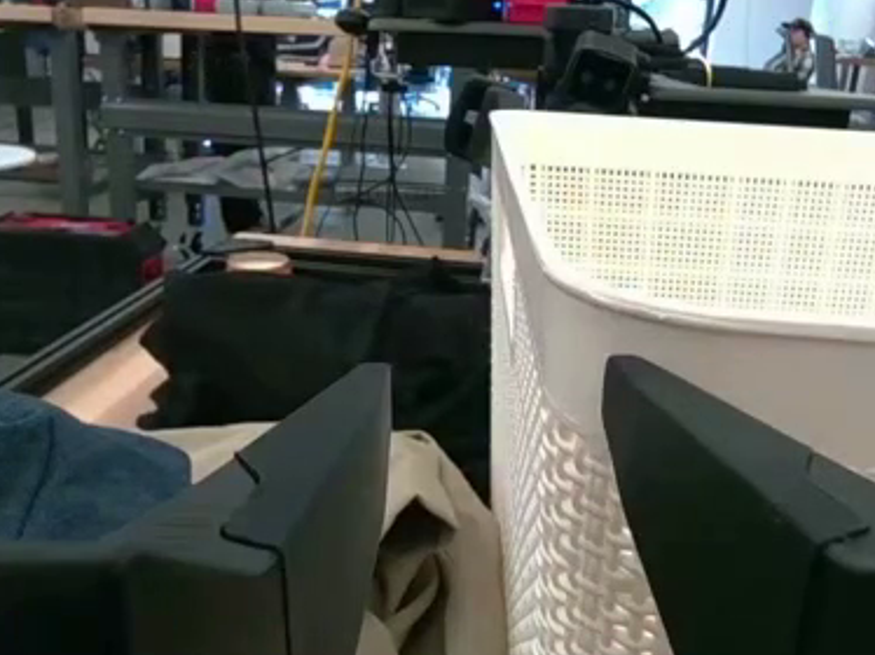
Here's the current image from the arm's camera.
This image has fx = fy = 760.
Q: Tell me whether the hand should shift up or down, as the wrist camera sees it, to point at the tan garment seen at (x=438, y=623). Reply in plain English.
A: Down.
Q: Lateral offset, tool tip to the black garment seen at (x=256, y=340)? Reply in plain English.
A: For the black garment seen at (x=256, y=340): 12.2cm to the left.
Q: For alignment with the tan garment seen at (x=438, y=623), would you move the gripper left or right? Reply in plain English.
A: I'm going with left.
Q: How far should the end effector advance along its axis to be level with the tan garment seen at (x=438, y=623)? Reply in plain English.
A: About 12.8cm along the axis.
